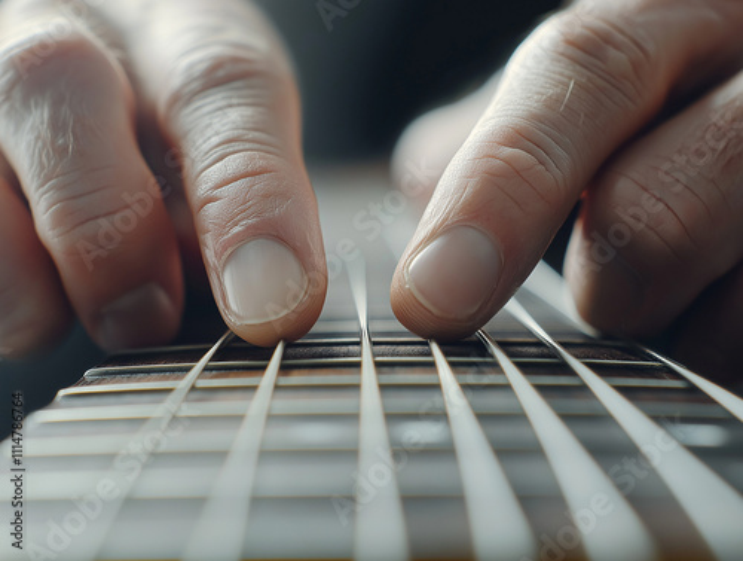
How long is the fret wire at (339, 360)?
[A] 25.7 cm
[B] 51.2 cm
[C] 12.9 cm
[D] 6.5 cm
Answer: [D] 6.5 cm
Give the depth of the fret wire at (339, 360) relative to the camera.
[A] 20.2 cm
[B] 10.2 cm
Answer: [B] 10.2 cm
